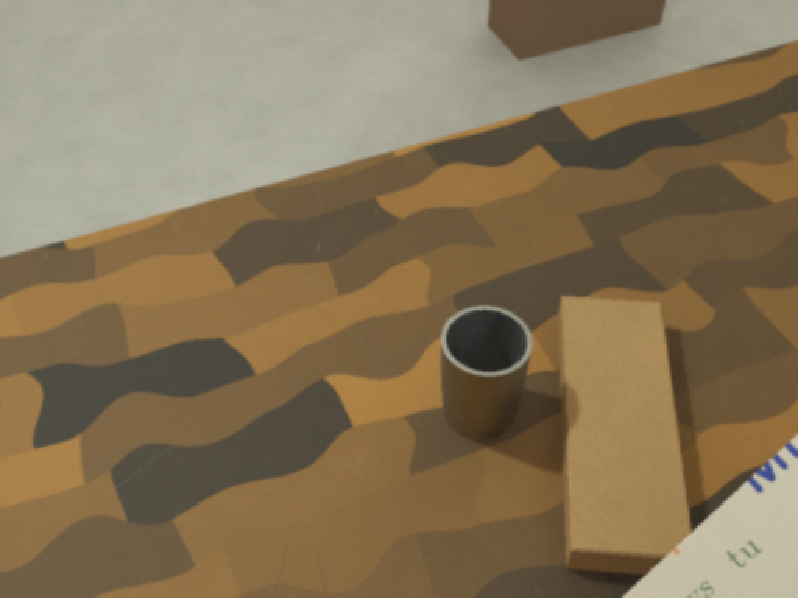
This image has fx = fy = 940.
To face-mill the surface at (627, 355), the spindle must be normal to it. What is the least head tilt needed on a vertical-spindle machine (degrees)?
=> 0
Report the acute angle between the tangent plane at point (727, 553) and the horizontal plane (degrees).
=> 47
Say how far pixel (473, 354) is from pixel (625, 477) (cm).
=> 7.5
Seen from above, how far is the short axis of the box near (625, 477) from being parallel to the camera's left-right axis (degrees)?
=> 5
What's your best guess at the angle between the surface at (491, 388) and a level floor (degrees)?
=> 89
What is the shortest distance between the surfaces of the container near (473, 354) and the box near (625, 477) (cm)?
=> 1.7
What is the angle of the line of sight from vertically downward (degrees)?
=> 42
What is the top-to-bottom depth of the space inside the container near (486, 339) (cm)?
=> 3.8
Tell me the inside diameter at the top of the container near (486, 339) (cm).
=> 3.0
